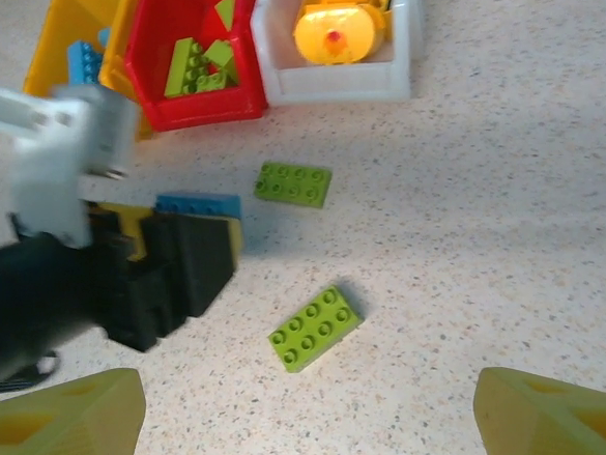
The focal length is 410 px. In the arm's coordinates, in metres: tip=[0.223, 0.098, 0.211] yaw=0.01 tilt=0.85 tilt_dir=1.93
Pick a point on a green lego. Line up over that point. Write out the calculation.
Green lego: pixel (319, 325)
Spot straight below the gripper: (418, 377)
Error right in the image ≈ -0.062 m
Error up in the image ≈ 0.035 m
Image right, in the arm's axes = (cos(yaw), sin(yaw)) = (cos(0.01), sin(0.01)) = (1.000, 0.010)
Image up, in the arm's axes = (-sin(yaw), cos(yaw)) = (-0.010, 1.000)
Move = error right × image right + error up × image up = -0.062 × (1.000, 0.010) + 0.035 × (-0.010, 1.000) = (-0.062, 0.034) m
New position = tip + move = (0.223, 0.098) + (-0.062, 0.034) = (0.161, 0.132) m
Distance to move = √((-0.062)² + 0.034²) = 0.071 m
Already lined up (within 0.02 m)? 0.071 ≥ 0.02, so no
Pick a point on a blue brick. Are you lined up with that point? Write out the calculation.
Blue brick: pixel (181, 202)
Spot straight below the gripper: (418, 377)
Error right in the image ≈ -0.139 m
Error up in the image ≈ 0.116 m
Image right, in the arm's axes = (cos(yaw), sin(yaw)) = (cos(0.01), sin(0.01)) = (1.000, 0.010)
Image up, in the arm's axes = (-sin(yaw), cos(yaw)) = (-0.010, 1.000)
Move = error right × image right + error up × image up = -0.139 × (1.000, 0.010) + 0.116 × (-0.010, 1.000) = (-0.140, 0.115) m
New position = tip + move = (0.223, 0.098) + (-0.140, 0.115) = (0.083, 0.213) m
Distance to move = √((-0.140)² + 0.115²) = 0.181 m
Lined up (within 0.02 m)? 0.181 ≥ 0.02, so no
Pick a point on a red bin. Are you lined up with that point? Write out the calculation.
Red bin: pixel (174, 12)
Spot straight below the gripper: (418, 377)
Error right in the image ≈ -0.199 m
Error up in the image ≈ 0.348 m
Image right, in the arm's axes = (cos(yaw), sin(yaw)) = (cos(0.01), sin(0.01)) = (1.000, 0.010)
Image up, in the arm's axes = (-sin(yaw), cos(yaw)) = (-0.010, 1.000)
Move = error right × image right + error up × image up = -0.199 × (1.000, 0.010) + 0.348 × (-0.010, 1.000) = (-0.202, 0.346) m
New position = tip + move = (0.223, 0.098) + (-0.202, 0.346) = (0.021, 0.444) m
Distance to move = √((-0.202)² + 0.346²) = 0.401 m
Lined up (within 0.02 m)? 0.401 ≥ 0.02, so no
